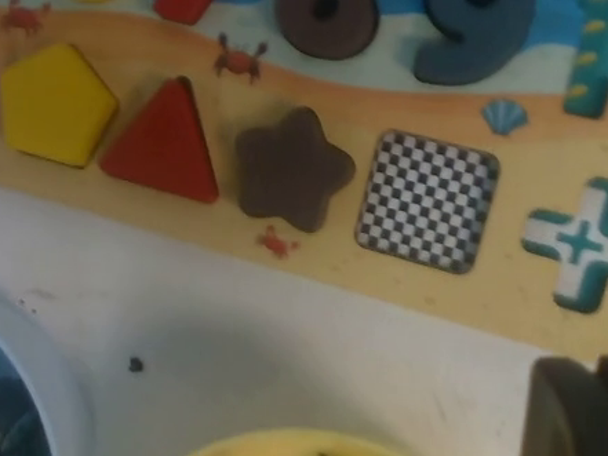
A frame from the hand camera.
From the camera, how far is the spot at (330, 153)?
The depth of the spot at (330, 153) is 24 cm.

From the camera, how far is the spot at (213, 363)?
The depth of the spot at (213, 363) is 25 cm.

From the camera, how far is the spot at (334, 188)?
The depth of the spot at (334, 188) is 24 cm.

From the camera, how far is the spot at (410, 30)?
The depth of the spot at (410, 30) is 24 cm.

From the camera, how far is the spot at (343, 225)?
The depth of the spot at (343, 225) is 24 cm.

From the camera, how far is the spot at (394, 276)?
The depth of the spot at (394, 276) is 24 cm.

